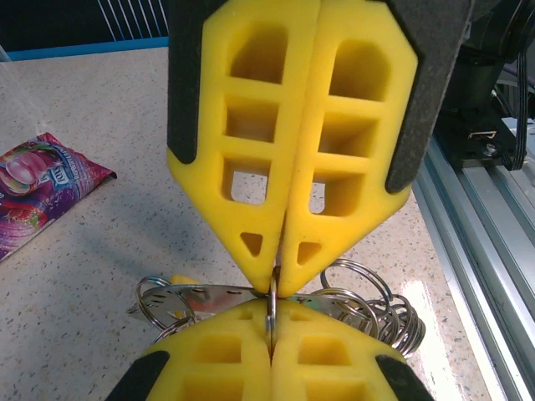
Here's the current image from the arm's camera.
What side-to-side motion aligns the claw with the purple snack packet?
[a] 23 cm left
[b] 23 cm right

[a]

how far till the fingertips are even with the purple snack packet
[a] 23 cm
[b] 12 cm

[a]

